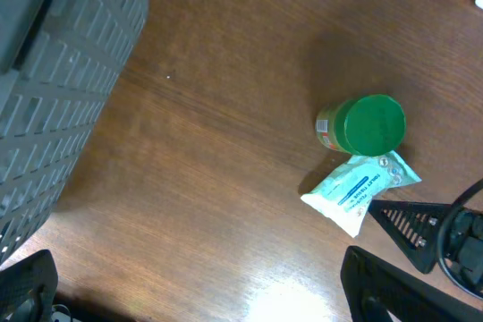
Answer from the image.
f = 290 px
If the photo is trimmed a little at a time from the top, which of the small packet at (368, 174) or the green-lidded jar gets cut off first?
the green-lidded jar

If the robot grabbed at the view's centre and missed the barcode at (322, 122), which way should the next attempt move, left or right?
right

